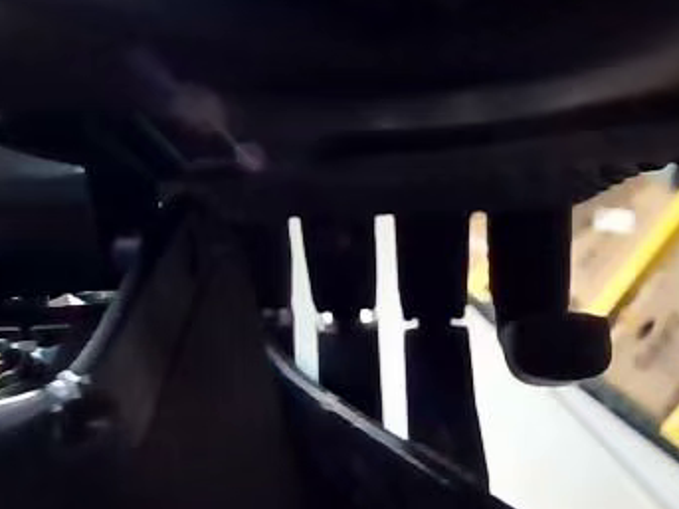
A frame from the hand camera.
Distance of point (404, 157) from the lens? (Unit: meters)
~0.067 m

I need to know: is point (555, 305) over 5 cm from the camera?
Yes

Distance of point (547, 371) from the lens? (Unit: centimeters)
~12.2 cm

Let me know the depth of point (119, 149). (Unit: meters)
~0.064 m

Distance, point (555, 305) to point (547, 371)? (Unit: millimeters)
~14 mm

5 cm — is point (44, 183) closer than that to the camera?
No

